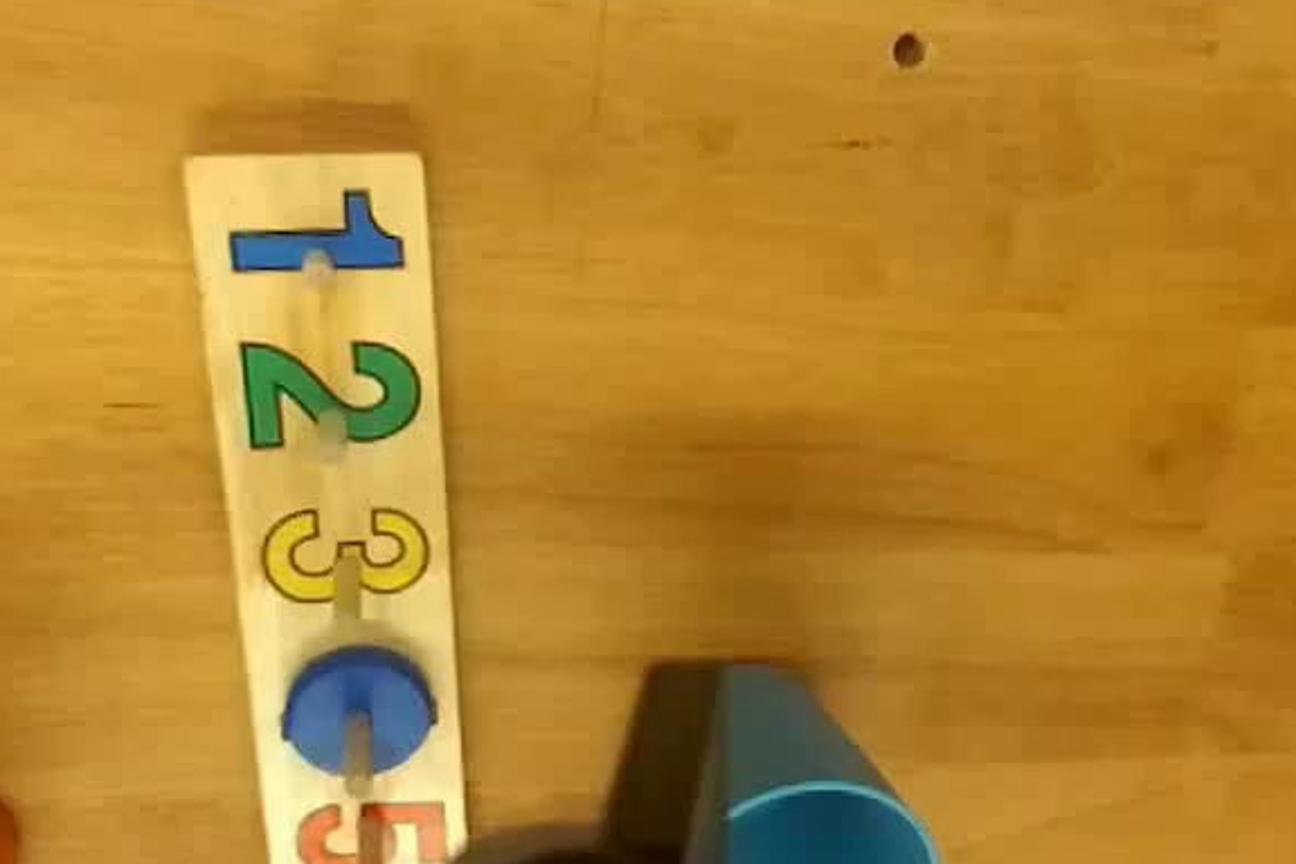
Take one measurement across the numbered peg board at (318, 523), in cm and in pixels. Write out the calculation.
Actual size: about 5.4 cm
Edges: (229, 534), (444, 509)
Size in the image = sqrt((444 - 229)^2 + (534 - 509)^2) = 216 px
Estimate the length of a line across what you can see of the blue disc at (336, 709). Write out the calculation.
Actual size: about 3.8 cm
Edges: (284, 709), (433, 709)
Size in the image = 433 - 284 = 149 px
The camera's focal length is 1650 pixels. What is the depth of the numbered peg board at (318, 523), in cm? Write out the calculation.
Depth = focal length * actual size / size in the image = 1650 * 5.4 / 216 = 41.2 cm
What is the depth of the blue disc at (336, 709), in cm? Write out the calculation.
Depth = focal length * actual size / size in the image = 1650 * 3.8 / 149 = 42.1 cm
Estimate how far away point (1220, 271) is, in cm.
48.1
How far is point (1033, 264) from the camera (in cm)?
46.3
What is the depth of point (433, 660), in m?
0.451
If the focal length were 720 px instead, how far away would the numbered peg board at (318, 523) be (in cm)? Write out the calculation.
Depth = focal length * actual size / size in the image = 720 * 5.4 / 216 = 18.0 cm
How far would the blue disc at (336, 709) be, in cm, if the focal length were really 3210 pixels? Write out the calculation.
Depth = focal length * actual size / size in the image = 3210 * 3.8 / 149 = 81.9 cm
